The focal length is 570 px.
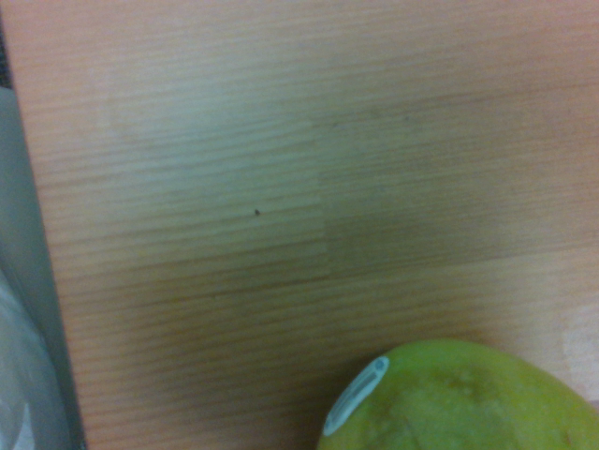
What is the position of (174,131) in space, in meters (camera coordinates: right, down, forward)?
(-0.024, -0.018, 0.110)

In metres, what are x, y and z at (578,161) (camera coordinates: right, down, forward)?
(0.056, -0.013, 0.114)

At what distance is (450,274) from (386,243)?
1.5cm

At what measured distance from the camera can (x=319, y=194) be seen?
11.2cm

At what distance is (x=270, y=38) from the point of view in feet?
0.355

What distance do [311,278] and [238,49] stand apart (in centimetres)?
4.7

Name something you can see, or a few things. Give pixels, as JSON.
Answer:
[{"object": "apple", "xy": [468, 397]}]

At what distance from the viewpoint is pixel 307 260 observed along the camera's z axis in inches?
4.47

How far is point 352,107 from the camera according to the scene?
0.362ft

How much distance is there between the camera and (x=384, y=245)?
114mm

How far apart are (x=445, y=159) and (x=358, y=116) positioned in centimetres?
1.9

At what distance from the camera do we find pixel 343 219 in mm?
113

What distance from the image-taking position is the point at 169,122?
0.109 meters

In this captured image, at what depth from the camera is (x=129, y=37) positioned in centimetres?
10.7

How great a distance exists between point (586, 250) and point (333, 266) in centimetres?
5.1
